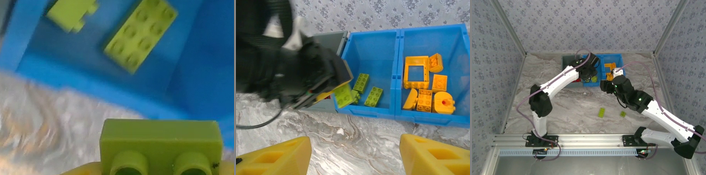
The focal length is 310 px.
<question>What is the depth value of the lime green lego at [160, 171]?
A: 8 cm B: 5 cm</question>
<answer>A: 8 cm</answer>
<question>Is point [55, 152] or point [108, 142] the nearer one?
A: point [55, 152] B: point [108, 142]</question>
<answer>B: point [108, 142]</answer>
<question>I'm wondering how far the lime green lego at [160, 171] is from point [144, 32].
A: 31 cm B: 56 cm C: 17 cm D: 10 cm</question>
<answer>C: 17 cm</answer>
<question>From the camera's point of view, is point [166, 111] more than 15 cm away?
A: No B: Yes</question>
<answer>B: Yes</answer>
<question>Say the depth of point [114, 65].
A: 49 cm B: 26 cm C: 93 cm</question>
<answer>B: 26 cm</answer>
